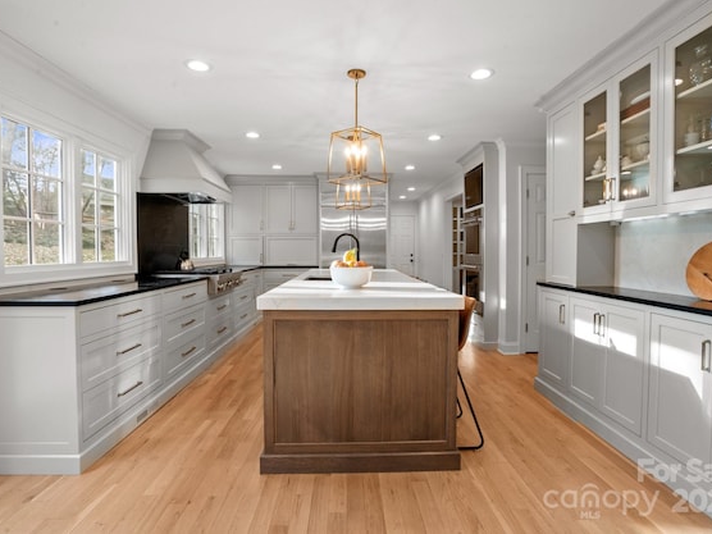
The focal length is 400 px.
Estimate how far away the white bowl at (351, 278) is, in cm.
239.1
